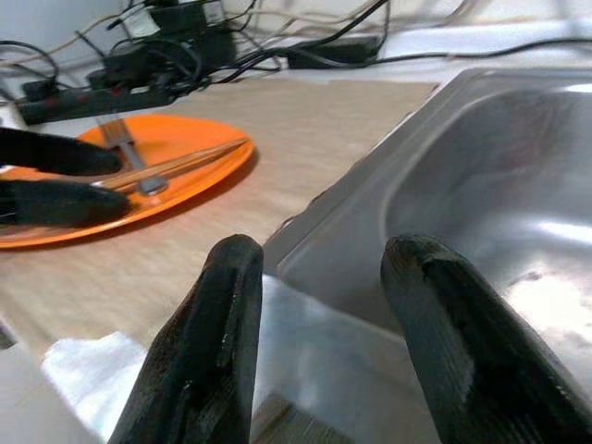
How much distance lies between the spot at pixel column 42, row 374 and the spot at pixel column 535, row 206, point to point in millimetres?
Answer: Approx. 460 mm.
What's the z-distance of the spot at pixel column 148, row 82 from the camera in millimetres?
Answer: Approx. 535 mm.
Where along the depth axis is the spot at pixel column 535, row 206, counting from the camera in millimetres?
Answer: Approx. 405 mm.
Compute the depth of the spot at pixel column 361, row 158 in camera coordinates. (Unit: millimetres)
Answer: Approx. 284 mm.
How far into the scene is the spot at pixel column 42, row 374, counting from the camera in millimetres?
Answer: Approx. 166 mm.
Please report the distance between the lens and the spot at pixel column 266, row 189. (Unit: millimetres)
Answer: Approx. 266 mm.
